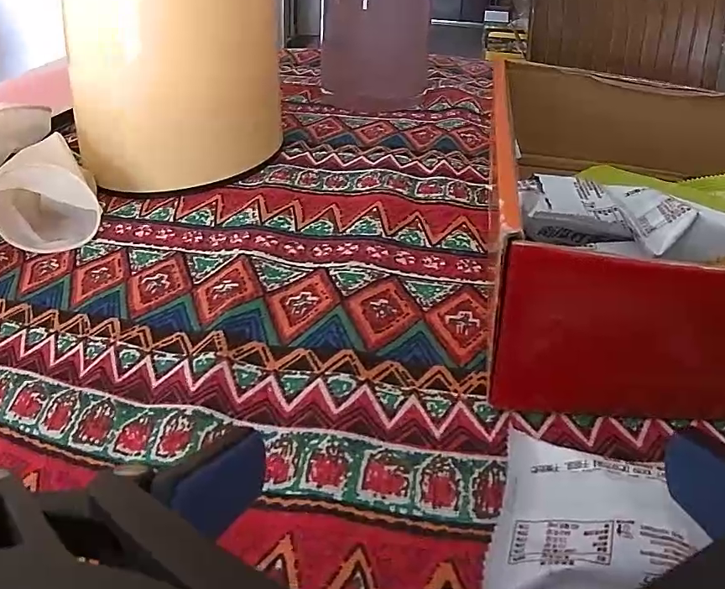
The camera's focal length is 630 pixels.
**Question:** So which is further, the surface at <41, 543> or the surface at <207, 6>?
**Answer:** the surface at <207, 6>

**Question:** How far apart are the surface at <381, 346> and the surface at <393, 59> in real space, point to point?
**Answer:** about 293 mm

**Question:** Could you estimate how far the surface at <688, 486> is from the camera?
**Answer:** about 114 mm

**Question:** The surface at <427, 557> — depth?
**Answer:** about 171 mm

